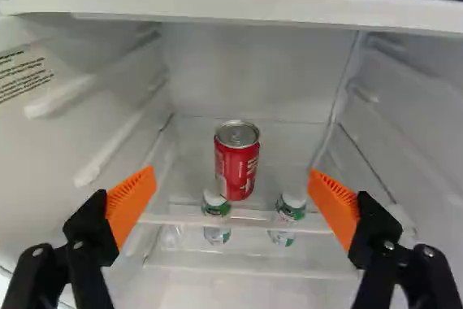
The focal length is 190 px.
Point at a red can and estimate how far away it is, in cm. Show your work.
Pixel: (236, 137)
Endpoints: (237, 120), (237, 200)
Apparent span = 200 - 120 = 80 px
Real span ~ 11.0 cm
Distance from the camera = focal length * real span / apparent span = 190 * 11.0 / 80 = 26.1 cm
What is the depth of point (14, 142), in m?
0.135
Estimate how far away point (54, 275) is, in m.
0.100
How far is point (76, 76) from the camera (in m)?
0.184
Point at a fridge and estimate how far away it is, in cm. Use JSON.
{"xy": [121, 40], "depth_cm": 24.5}
